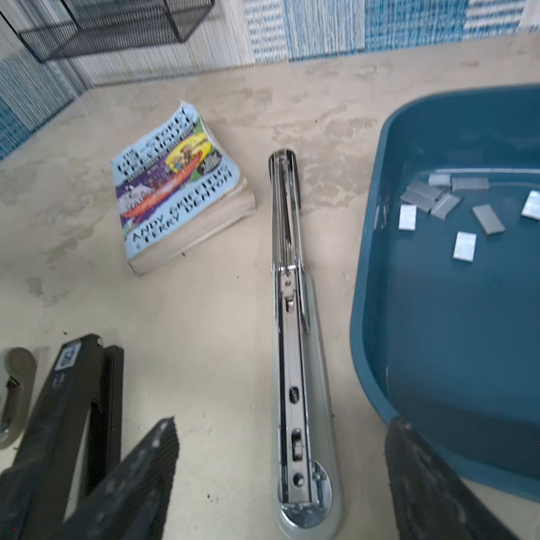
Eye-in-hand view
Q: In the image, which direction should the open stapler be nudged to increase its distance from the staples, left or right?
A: left
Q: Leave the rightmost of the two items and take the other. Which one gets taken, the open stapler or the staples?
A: the open stapler
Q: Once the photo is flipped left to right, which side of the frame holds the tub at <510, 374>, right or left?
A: left
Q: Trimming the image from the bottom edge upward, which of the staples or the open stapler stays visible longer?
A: the staples
